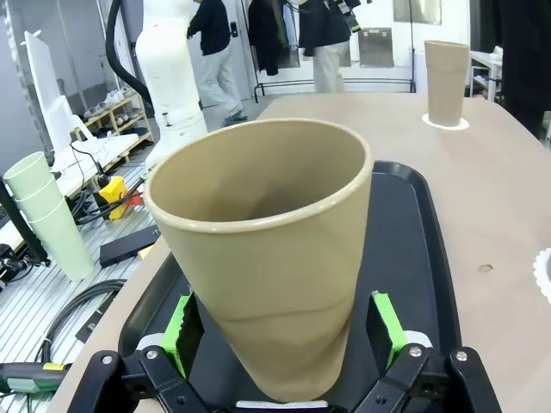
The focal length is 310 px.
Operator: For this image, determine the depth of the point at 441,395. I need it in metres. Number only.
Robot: 0.084
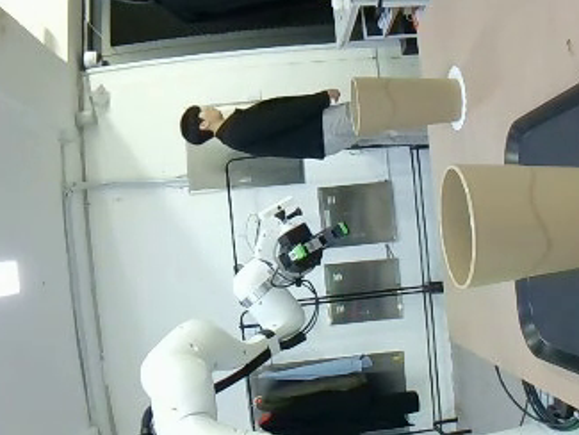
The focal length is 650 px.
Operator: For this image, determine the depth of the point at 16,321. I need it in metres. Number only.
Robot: 3.418
